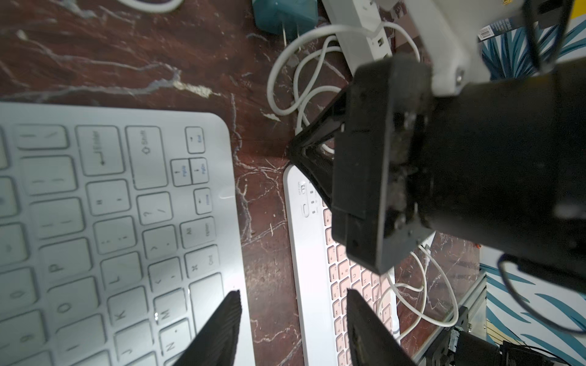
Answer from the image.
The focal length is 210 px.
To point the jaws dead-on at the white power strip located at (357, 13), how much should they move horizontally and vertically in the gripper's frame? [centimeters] 5.3 centimeters to the right and 12.8 centimeters up
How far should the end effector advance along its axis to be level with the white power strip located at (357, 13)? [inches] 5.7 inches
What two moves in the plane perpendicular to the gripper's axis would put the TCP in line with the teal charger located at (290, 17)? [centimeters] 0.1 centimeters to the left and 11.8 centimeters up
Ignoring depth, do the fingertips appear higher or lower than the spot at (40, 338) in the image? higher
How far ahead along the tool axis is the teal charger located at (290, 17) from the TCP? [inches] 4.1 inches
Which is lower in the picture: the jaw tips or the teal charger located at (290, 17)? the jaw tips
